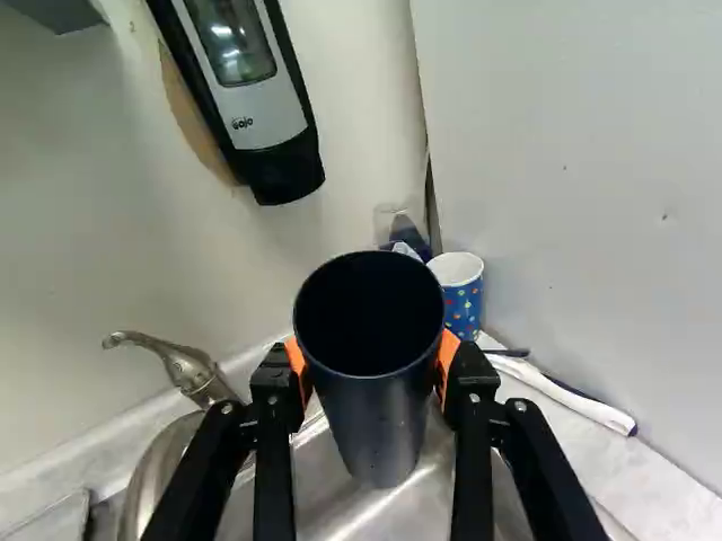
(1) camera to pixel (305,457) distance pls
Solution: 400 millimeters
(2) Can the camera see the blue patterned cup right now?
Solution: yes
